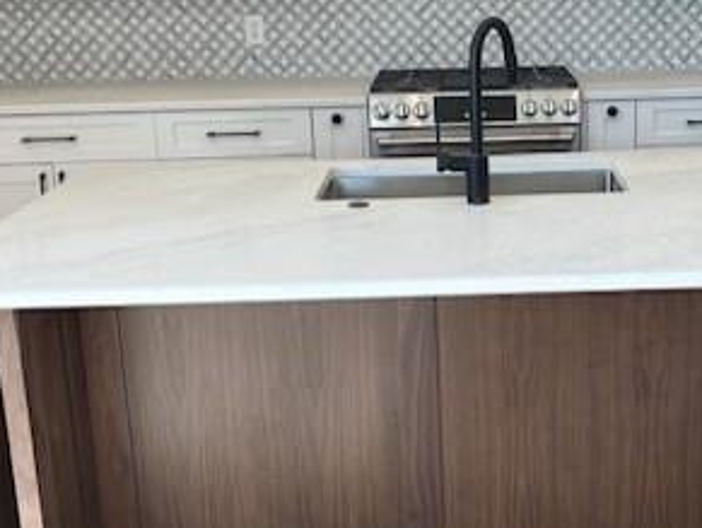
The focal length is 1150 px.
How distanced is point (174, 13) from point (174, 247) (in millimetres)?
2704

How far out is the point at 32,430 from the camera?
6.68 ft

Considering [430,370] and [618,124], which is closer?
[430,370]

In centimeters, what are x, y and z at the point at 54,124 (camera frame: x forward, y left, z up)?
(413, 100, 48)

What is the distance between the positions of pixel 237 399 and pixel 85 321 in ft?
1.02

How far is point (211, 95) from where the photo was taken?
422 cm

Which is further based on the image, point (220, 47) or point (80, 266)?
point (220, 47)

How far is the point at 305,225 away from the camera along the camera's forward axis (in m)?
2.17

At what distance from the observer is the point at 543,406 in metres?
2.20

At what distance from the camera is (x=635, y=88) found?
3986 mm

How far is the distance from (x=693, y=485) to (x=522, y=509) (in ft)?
1.13

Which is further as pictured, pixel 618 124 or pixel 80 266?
pixel 618 124

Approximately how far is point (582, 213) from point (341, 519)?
77cm

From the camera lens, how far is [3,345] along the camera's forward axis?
6.50ft

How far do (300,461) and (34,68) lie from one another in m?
2.87

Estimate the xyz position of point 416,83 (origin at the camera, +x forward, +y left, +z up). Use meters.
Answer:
(4.06, -0.23, 0.64)

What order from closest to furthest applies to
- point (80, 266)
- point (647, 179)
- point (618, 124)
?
point (80, 266), point (647, 179), point (618, 124)

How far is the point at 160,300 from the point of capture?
1.84 m

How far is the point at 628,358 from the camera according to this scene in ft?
7.11

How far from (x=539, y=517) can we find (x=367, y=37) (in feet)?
8.74

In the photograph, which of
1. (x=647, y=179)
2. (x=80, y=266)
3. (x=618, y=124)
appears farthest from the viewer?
(x=618, y=124)

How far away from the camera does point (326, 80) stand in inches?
176

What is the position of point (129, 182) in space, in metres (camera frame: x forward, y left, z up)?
(2.67, 0.49, 0.18)
